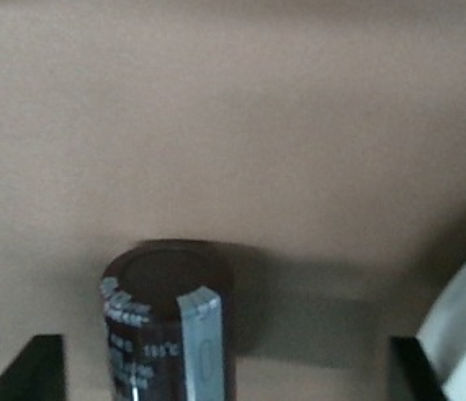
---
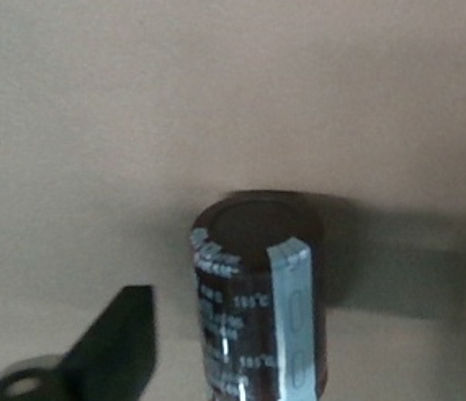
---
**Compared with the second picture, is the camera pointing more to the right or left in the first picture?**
Right

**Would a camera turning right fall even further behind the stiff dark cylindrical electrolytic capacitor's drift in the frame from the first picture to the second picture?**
No

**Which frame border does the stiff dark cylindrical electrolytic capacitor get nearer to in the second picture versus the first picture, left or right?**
Right

